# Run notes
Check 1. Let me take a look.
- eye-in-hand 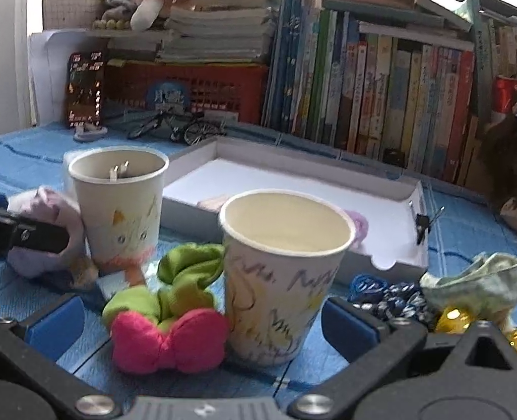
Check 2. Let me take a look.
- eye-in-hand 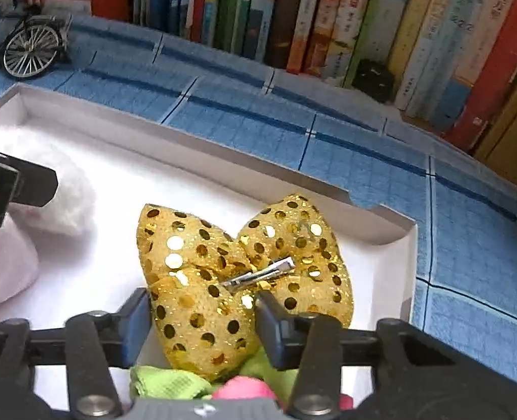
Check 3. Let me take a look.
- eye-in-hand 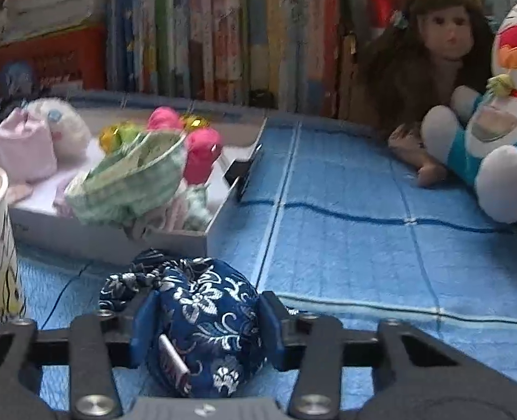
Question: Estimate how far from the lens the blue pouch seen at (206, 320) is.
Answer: About 12.0 centimeters.

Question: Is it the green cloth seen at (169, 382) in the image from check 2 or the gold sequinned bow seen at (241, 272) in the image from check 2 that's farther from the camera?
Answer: The gold sequinned bow.

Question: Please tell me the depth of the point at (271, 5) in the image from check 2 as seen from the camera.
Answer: About 31.7 centimeters.

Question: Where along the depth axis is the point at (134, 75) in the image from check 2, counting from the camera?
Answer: About 31.3 centimeters.

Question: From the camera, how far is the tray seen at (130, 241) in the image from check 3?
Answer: About 21.2 centimeters.

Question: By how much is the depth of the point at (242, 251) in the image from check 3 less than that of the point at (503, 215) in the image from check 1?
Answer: 22.0 centimeters.

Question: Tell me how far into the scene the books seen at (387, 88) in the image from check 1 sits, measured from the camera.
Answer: About 61.4 centimeters.

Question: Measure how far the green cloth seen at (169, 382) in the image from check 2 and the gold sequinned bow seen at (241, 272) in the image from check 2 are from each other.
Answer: About 5.5 centimeters.

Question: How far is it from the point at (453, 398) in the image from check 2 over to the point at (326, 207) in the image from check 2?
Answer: About 18.1 centimeters.

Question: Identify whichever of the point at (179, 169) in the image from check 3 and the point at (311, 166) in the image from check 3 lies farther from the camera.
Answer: The point at (311, 166) in the image from check 3.

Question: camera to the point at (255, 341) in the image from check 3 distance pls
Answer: About 12.6 centimeters.

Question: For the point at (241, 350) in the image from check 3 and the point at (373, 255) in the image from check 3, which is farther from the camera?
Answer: The point at (373, 255) in the image from check 3.

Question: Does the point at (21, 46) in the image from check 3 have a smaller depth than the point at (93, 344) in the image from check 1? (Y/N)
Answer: N.

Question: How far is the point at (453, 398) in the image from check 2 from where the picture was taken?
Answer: About 5.5 centimeters.

